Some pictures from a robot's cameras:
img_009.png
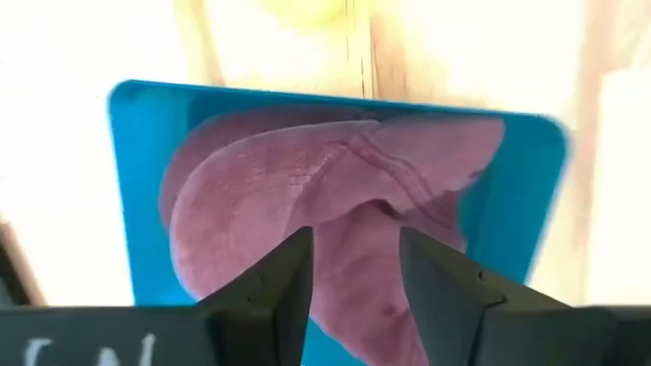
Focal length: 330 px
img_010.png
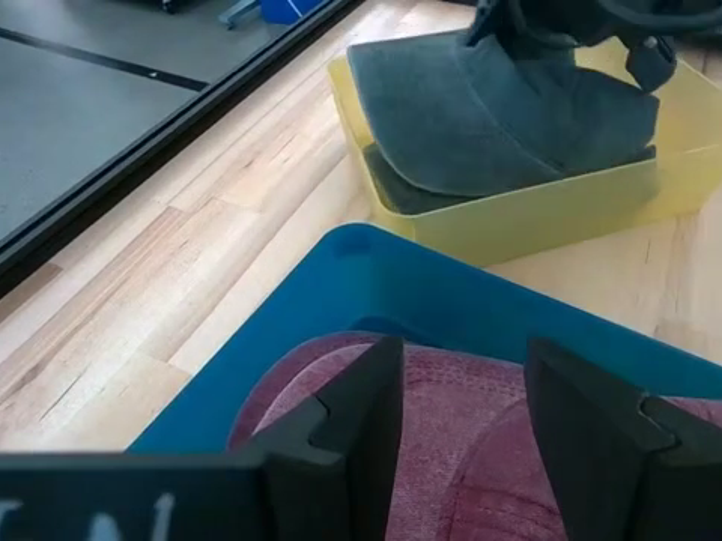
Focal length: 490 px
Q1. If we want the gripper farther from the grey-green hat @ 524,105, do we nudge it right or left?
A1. left

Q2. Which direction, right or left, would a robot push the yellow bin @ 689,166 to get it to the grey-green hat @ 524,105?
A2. left

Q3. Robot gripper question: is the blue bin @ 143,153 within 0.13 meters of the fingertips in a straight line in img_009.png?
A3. no

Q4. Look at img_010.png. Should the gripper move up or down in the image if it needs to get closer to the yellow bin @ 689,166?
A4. up

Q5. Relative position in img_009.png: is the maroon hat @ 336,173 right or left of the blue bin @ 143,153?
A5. right

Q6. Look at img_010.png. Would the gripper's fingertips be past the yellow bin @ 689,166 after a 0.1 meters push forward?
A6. no

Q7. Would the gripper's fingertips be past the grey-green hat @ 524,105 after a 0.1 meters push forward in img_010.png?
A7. no

